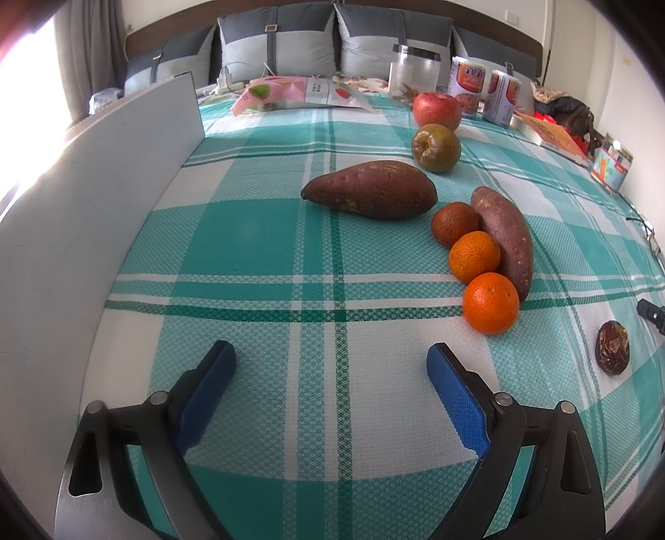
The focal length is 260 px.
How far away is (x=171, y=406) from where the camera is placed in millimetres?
62

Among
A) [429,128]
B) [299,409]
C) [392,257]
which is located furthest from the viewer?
[429,128]

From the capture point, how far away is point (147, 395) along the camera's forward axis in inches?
3.68

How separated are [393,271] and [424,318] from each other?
3.2cm

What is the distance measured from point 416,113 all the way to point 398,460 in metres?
0.353

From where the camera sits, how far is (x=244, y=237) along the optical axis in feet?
0.512

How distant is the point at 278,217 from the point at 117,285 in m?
0.125

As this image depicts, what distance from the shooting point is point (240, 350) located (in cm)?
11.2

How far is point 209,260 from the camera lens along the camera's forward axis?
145 millimetres

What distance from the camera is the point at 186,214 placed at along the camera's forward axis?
0.568 feet

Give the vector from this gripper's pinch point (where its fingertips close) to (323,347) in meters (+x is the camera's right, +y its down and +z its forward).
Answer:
(-0.003, -0.002, -0.017)

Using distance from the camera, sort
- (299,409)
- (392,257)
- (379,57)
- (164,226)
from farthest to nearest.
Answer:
(379,57)
(164,226)
(392,257)
(299,409)

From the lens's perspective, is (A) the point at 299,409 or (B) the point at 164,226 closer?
(A) the point at 299,409

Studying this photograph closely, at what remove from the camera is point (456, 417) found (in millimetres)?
74

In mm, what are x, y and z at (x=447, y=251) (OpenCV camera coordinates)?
(75, -15, 151)

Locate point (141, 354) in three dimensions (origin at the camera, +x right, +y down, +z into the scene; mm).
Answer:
(-101, 43, 106)

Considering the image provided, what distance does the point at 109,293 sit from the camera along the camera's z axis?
0.128m

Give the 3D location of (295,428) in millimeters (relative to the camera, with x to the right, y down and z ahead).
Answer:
(-14, 63, 92)

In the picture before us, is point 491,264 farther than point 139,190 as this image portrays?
No

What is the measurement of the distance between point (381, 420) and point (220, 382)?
6.8 cm

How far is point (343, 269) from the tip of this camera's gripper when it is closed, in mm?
40

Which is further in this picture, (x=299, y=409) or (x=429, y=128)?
(x=429, y=128)

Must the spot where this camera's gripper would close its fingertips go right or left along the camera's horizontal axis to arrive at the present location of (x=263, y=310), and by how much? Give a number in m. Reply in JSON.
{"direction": "left", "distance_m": 0.033}

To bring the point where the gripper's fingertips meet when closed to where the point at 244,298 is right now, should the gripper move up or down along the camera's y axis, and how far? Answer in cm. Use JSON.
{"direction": "up", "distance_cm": 2.3}

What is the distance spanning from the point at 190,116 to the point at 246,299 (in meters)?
0.247

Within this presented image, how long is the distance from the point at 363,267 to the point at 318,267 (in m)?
0.025

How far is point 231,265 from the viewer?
14.3 cm
